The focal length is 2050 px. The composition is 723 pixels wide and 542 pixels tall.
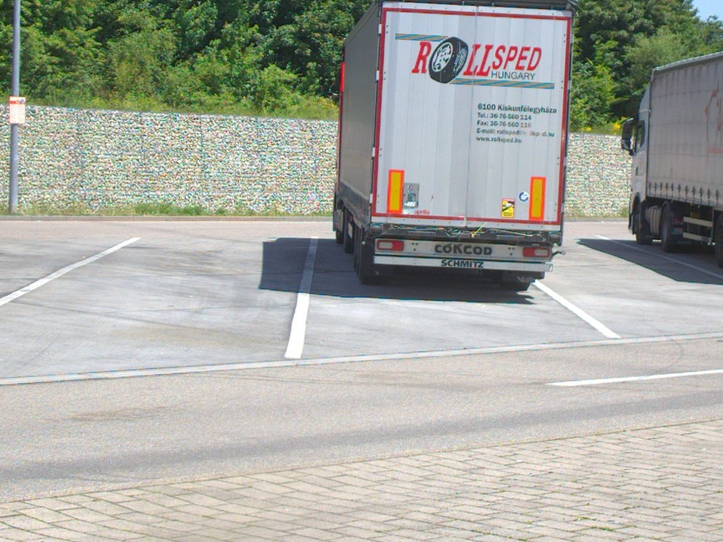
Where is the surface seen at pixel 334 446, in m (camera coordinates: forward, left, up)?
(12.01, 0.16, -1.02)

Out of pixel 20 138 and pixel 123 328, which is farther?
pixel 20 138

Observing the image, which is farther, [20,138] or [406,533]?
[20,138]

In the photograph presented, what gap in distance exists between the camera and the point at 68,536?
822 centimetres

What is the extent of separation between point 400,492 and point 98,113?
137 ft

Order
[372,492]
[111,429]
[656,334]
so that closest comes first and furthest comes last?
[372,492] < [111,429] < [656,334]

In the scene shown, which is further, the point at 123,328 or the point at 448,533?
the point at 123,328

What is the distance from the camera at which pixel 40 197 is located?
160 ft

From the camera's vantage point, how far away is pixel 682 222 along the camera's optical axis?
43476mm

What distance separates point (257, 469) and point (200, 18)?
151 ft

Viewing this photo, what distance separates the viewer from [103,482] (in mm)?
10410

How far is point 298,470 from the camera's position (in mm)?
11046

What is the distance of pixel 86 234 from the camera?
39825 mm

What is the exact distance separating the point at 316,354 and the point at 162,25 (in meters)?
35.3

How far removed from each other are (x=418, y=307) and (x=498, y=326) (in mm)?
2236

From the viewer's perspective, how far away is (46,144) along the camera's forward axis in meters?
49.1

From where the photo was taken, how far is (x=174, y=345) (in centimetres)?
1967

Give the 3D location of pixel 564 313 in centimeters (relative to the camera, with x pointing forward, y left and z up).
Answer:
(2572, -255, -53)

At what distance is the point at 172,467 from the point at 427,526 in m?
2.65

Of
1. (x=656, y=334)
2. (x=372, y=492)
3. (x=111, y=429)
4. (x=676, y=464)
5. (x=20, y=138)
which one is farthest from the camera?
(x=20, y=138)

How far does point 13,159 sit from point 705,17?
109 ft

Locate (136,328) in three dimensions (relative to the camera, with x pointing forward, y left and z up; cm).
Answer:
(2141, 236, -60)

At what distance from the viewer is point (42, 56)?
2044 inches
